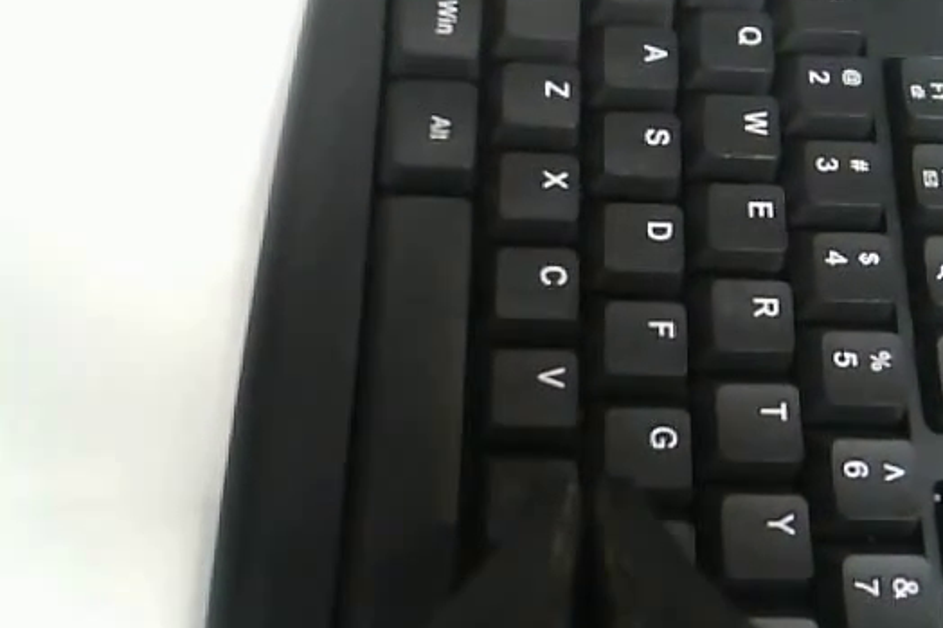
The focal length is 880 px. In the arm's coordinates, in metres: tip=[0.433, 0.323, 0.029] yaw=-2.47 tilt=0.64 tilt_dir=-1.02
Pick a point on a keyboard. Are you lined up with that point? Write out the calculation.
Keyboard: at (661, 218)
Spot straight below the gripper: (571, 588)
Error right in the image ≈ 0.015 m
Error up in the image ≈ 0.064 m
Image right, in the arm's axes = (cos(yaw), sin(yaw)) = (cos(-2.47), sin(-2.47)) = (-0.783, -0.622)
Image up, in the arm's axes = (-sin(yaw), cos(yaw)) = (0.622, -0.783)
Move = error right · image right + error up · image up = 0.015 · (-0.783, -0.622) + 0.064 · (0.622, -0.783) = (0.028, -0.059) m
Target = tip + move = (0.433, 0.323) + (0.028, -0.059) = (0.461, 0.264) m
Length of the move = √(0.028² + (-0.059)²) = 0.065 m
Lined up (within 0.02 m)? 0.065 ≥ 0.02, so no
